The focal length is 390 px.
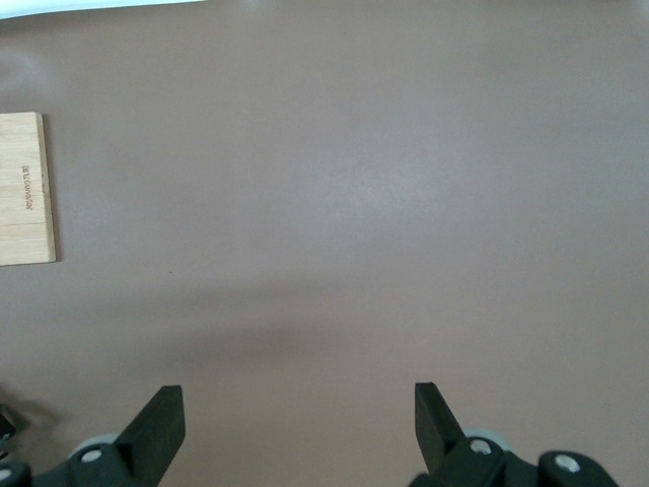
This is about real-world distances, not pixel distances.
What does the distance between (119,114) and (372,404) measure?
0.631 m

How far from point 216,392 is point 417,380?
0.334m

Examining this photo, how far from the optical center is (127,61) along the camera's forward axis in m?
0.625

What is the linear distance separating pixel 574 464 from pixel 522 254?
606 mm

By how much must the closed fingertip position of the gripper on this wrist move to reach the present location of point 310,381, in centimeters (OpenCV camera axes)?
(-1.6, 16.7, 48.6)

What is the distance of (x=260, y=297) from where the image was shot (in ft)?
2.112

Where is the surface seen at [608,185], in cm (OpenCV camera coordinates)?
(46.1, -9.8, 63.5)

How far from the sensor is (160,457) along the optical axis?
0.443 ft

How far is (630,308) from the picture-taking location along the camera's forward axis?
2.113 ft

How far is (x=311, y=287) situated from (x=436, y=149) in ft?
0.988

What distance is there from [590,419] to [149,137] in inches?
34.12

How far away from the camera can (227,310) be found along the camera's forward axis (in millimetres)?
645

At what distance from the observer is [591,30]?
0.623 meters

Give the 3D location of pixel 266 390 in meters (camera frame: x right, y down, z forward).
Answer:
(-0.101, 0.241, 0.650)

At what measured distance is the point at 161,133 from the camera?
0.631 metres

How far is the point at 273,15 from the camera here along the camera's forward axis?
0.622 meters

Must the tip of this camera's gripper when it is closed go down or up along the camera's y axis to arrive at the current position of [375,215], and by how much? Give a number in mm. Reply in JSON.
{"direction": "up", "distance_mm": 108}

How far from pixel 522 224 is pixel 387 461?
453mm

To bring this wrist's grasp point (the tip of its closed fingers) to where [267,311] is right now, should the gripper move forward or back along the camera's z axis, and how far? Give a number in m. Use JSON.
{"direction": "forward", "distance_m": 0.481}

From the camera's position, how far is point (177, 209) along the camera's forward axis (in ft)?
2.090

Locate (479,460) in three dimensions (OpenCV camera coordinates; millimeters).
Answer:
(39, 55, 100)

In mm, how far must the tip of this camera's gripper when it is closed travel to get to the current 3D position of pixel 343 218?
486
